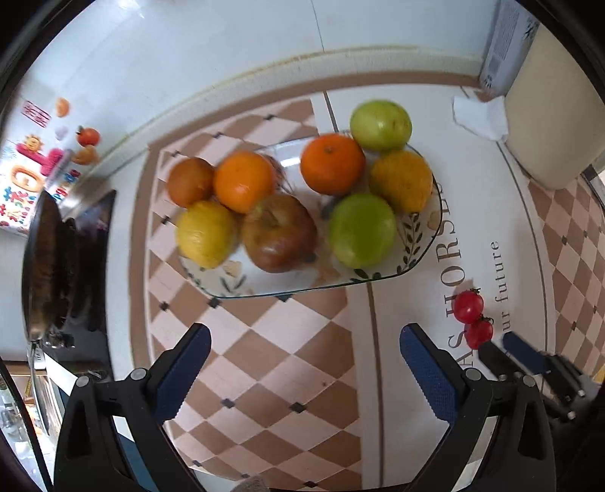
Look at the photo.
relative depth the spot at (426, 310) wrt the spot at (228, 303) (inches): -1.7
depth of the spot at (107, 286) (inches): 11.7
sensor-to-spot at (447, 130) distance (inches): 8.8
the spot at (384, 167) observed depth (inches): 6.6
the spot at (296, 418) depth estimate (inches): 7.9
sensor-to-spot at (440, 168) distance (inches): 8.5
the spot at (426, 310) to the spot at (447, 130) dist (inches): 8.8
